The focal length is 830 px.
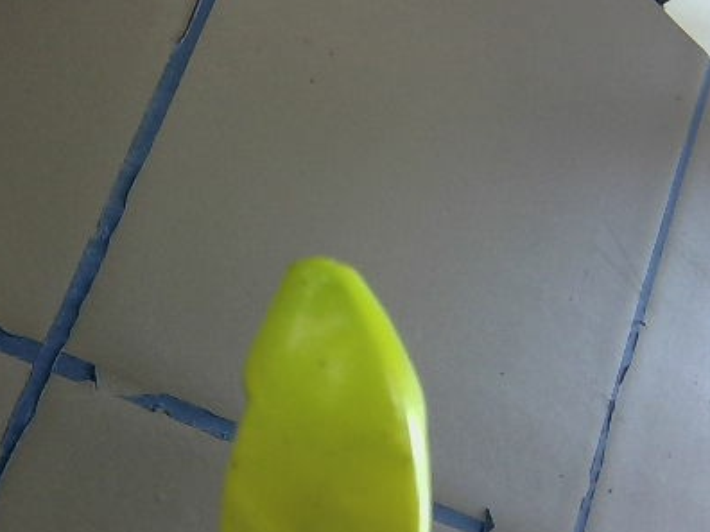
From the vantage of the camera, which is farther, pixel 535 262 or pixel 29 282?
pixel 535 262

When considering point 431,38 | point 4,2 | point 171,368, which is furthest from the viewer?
point 431,38

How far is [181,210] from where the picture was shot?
401mm

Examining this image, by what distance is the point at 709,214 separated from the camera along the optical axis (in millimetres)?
685

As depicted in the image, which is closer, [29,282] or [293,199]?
[29,282]

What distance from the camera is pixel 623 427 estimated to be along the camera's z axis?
624mm

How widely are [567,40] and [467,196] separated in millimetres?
143

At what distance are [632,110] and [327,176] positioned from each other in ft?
0.911

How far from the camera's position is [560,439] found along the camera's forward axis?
582 millimetres

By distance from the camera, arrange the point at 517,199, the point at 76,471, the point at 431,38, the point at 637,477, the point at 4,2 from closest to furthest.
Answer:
the point at 4,2 < the point at 76,471 < the point at 431,38 < the point at 517,199 < the point at 637,477

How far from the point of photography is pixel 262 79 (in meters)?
0.426

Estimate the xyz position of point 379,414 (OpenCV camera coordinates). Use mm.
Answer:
(6, 41, 237)

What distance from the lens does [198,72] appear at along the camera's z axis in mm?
402

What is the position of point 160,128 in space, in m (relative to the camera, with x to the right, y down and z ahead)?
(-0.093, -0.066, 0.391)

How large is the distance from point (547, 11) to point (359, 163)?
191 millimetres

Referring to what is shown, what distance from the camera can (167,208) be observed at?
396 millimetres

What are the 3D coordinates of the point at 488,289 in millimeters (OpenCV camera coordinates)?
(83, 14, 535)

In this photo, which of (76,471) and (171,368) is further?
(171,368)

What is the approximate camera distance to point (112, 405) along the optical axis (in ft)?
1.256

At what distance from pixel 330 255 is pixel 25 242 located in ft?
0.548

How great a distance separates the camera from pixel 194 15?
1.313ft

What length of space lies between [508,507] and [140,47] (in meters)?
0.365

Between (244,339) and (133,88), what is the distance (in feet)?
0.452
